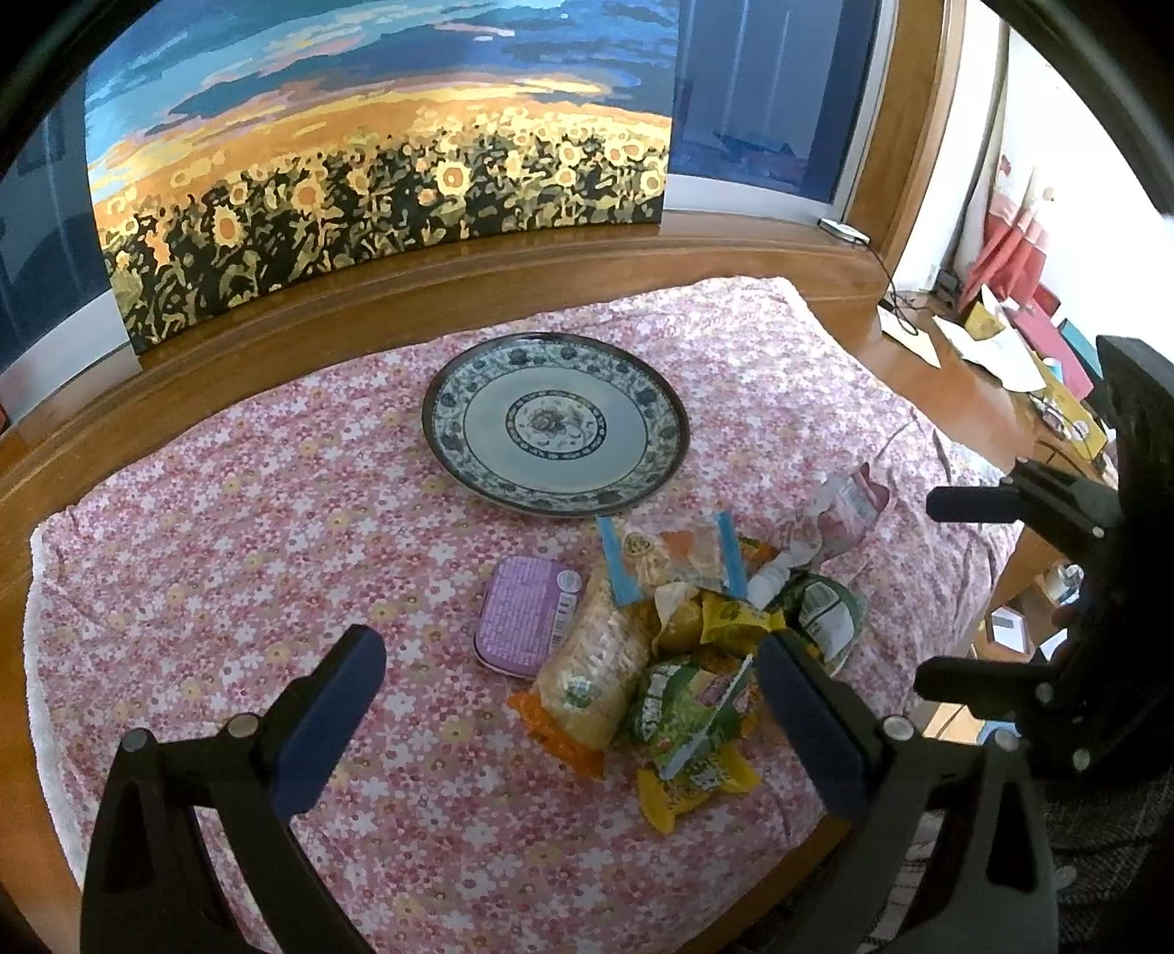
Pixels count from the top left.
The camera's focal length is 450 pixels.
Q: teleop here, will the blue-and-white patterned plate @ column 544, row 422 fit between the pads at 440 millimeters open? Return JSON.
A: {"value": true}
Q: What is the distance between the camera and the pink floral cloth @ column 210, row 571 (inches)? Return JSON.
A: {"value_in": 8.0}
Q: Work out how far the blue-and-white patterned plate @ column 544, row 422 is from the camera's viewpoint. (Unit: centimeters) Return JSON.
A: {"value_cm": 30.2}
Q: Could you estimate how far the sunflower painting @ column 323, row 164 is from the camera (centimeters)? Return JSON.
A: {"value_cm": 21.1}
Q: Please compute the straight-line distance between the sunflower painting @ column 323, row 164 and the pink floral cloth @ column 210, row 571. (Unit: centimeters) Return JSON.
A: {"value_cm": 28.0}
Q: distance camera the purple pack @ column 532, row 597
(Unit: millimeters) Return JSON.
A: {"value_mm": 206}
